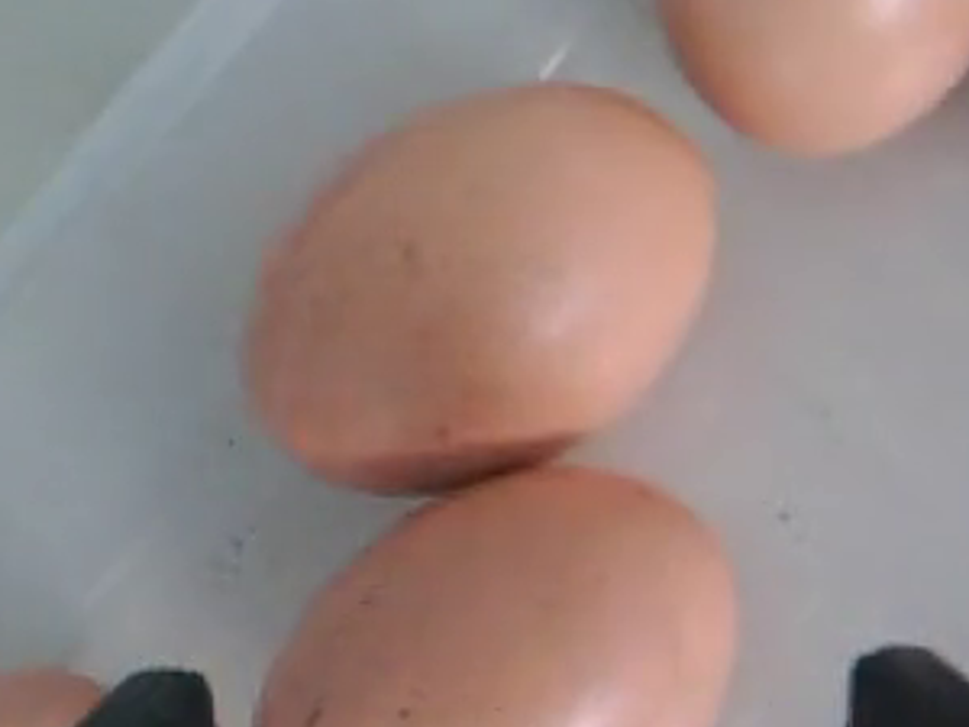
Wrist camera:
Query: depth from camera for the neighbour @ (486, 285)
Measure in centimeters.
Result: 16.4cm
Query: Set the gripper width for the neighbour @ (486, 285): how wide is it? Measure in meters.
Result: 0.055m
